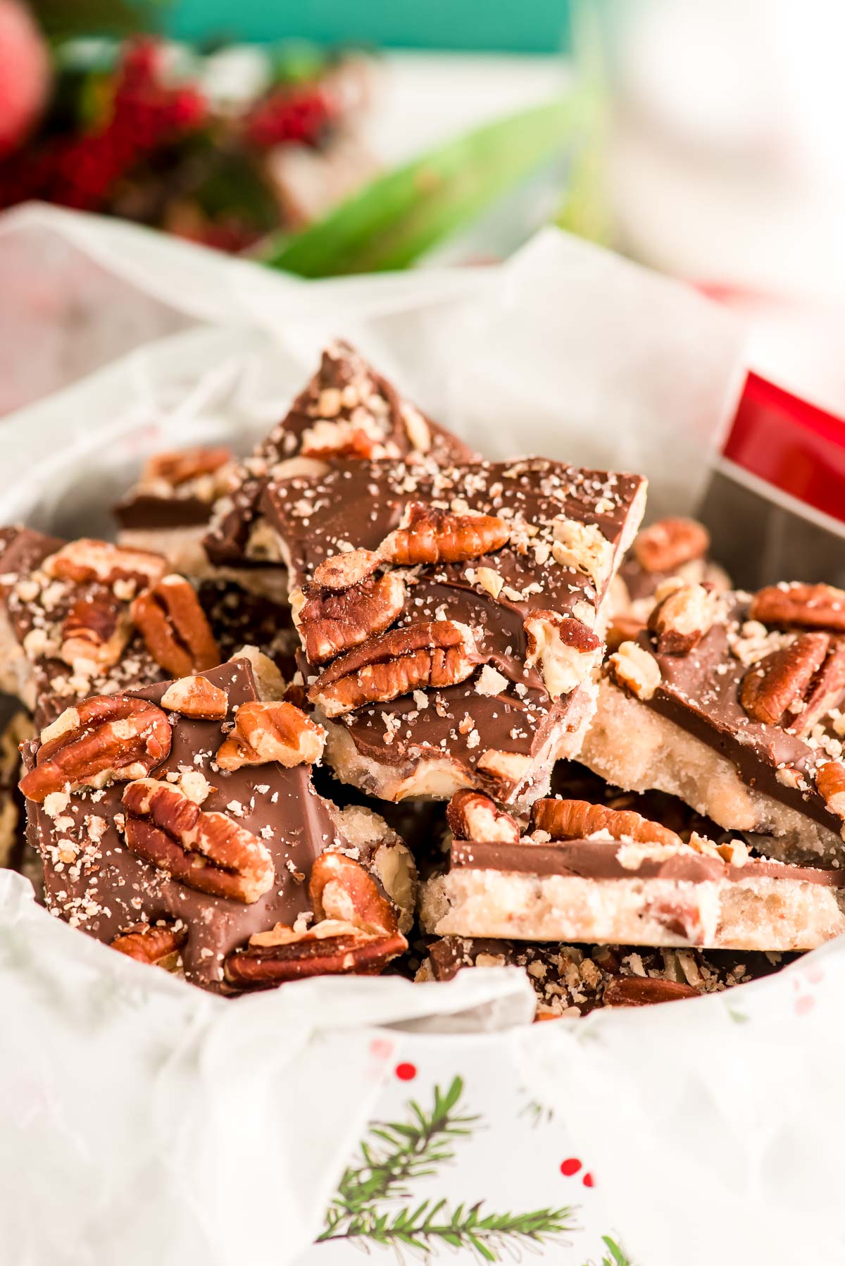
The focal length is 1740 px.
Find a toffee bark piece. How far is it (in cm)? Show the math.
Location: (177, 833)
Endpoints: (44, 864), (382, 826)
Span in pixels = sqrt((382 - 44)^2 + (864 - 826)^2) = 340 px
Real span: about 5.4 cm
Distance from the camera = focal length * real span / span in pixels = 1740 * 5.4 / 340 = 27.6 cm
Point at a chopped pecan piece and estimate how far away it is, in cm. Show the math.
Location: (313, 956)
Endpoints: (224, 969), (406, 942)
Span in pixels = sqrt((406 - 224)^2 + (969 - 942)^2) = 184 px
Real span: about 2.8 cm
Distance from the camera = focal length * real span / span in pixels = 1740 * 2.8 / 184 = 26.5 cm
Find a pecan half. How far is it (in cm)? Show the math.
Location: (330, 937)
Endpoints: (230, 983), (386, 899)
Span in pixels = sqrt((386 - 230)^2 + (983 - 899)^2) = 177 px
Real span: about 2.7 cm
Distance from the camera = focal length * real span / span in pixels = 1740 * 2.7 / 177 = 26.5 cm
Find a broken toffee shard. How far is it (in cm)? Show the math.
Location: (210, 837)
Endpoints: (28, 746), (403, 940)
Span in pixels = sqrt((403 - 28)^2 + (940 - 746)^2) = 422 px
Real span: about 6.7 cm
Distance from the camera = focal length * real span / span in pixels = 1740 * 6.7 / 422 = 27.6 cm
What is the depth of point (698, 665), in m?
0.303
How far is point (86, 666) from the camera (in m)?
0.307
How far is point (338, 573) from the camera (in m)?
0.289
